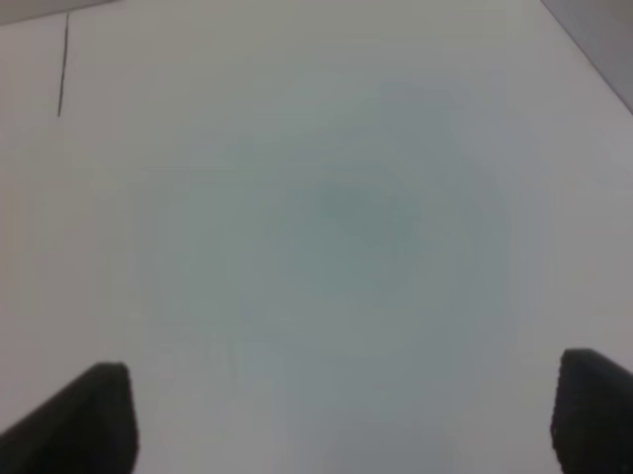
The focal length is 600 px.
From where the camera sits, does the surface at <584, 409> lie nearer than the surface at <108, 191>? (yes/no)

yes

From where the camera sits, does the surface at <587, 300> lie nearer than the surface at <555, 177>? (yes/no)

yes

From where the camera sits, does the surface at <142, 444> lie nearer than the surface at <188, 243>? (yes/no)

yes

